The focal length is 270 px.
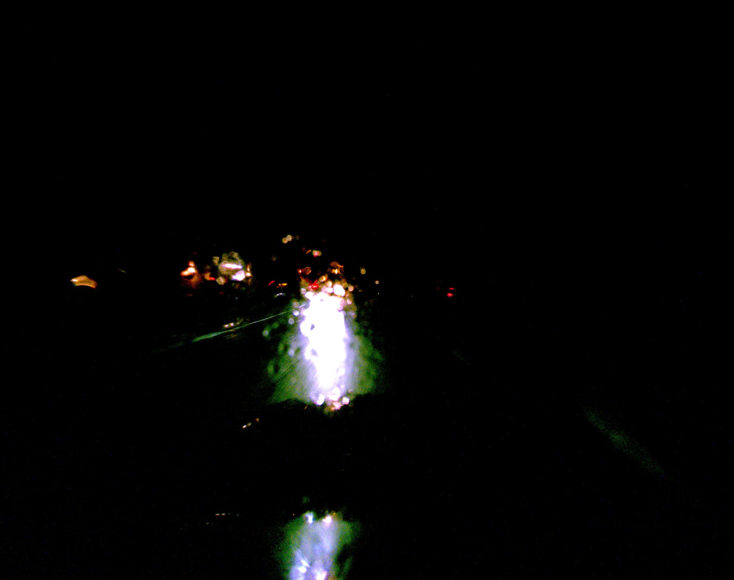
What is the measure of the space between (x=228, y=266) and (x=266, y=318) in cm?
2165

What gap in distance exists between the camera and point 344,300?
24.8 metres

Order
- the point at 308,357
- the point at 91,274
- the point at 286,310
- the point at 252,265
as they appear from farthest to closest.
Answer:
the point at 252,265 > the point at 91,274 > the point at 286,310 > the point at 308,357

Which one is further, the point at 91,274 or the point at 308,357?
the point at 91,274

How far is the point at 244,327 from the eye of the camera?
12311 mm

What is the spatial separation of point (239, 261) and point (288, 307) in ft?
54.8

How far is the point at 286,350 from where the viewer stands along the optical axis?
7020 mm

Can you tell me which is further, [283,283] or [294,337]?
[283,283]

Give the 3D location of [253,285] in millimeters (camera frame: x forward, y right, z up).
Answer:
(38457, -16668, 444)

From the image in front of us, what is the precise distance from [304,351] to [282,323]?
6.68 metres

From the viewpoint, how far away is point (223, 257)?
32.8m

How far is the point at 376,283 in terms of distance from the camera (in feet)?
148

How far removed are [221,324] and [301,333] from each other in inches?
216

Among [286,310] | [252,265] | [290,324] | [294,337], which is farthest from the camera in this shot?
[252,265]

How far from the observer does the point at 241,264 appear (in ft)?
118

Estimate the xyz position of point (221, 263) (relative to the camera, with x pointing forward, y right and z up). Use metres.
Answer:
(32.34, -17.78, 2.85)

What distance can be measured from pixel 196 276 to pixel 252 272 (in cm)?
954

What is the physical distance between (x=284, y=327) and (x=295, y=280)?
1721 centimetres

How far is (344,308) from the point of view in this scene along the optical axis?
2407cm

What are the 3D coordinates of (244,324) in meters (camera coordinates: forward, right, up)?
(13.07, -6.09, -1.70)

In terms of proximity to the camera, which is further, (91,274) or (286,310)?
(91,274)

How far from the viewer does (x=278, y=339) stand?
8864 mm

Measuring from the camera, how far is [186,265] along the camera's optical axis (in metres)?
27.9
